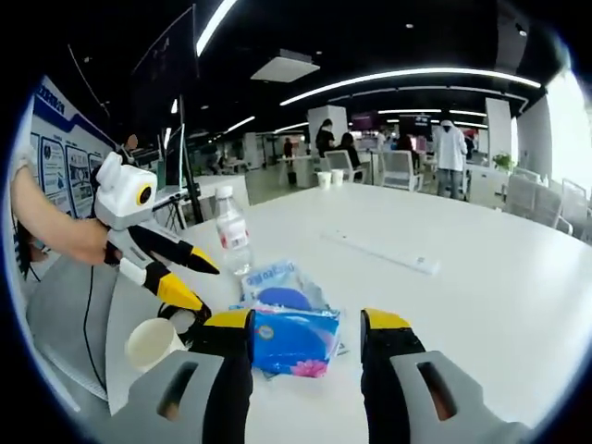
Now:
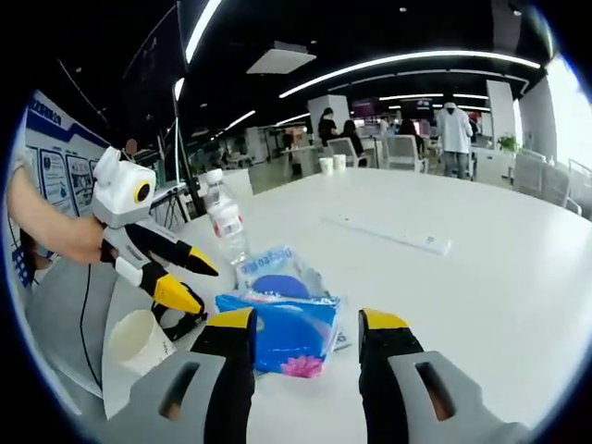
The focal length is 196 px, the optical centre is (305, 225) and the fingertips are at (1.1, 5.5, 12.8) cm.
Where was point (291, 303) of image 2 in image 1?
[297, 315]
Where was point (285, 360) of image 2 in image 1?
[294, 363]
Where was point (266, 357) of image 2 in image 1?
[277, 360]
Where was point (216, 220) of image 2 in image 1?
[224, 233]
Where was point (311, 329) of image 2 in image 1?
[315, 337]
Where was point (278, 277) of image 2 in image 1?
[282, 290]
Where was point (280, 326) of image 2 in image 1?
[289, 334]
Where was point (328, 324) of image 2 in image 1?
[331, 333]
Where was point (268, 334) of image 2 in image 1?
[277, 340]
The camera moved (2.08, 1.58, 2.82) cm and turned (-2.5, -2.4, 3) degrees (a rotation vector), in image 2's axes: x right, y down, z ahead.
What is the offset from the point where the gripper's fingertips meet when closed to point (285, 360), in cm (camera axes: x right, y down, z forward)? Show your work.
Match in image 1: (294, 363)
Lens distortion: too large to triangulate
Depth by eye ≈ 14.1 cm
Right of the camera ≈ -1.8 cm
Down from the camera ≈ 11.8 cm
Offset = (right, down, depth) - fingertips = (-1.8, 11.8, 14.1) - (1.1, 5.5, 12.8) = (-2.9, 6.3, 1.3) cm
Would the fingertips close on that exact spot? no
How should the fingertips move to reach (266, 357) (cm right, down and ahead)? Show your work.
Match in image 1: (277, 360)
Lens distortion: too large to triangulate
Depth by eye ≈ 14.8 cm
Right of the camera ≈ -3.6 cm
Down from the camera ≈ 12.2 cm
Offset = (right, down, depth) - fingertips = (-3.6, 12.2, 14.8) - (1.1, 5.5, 12.8) = (-4.7, 6.7, 2.0) cm
Would the fingertips close on that exact spot? no
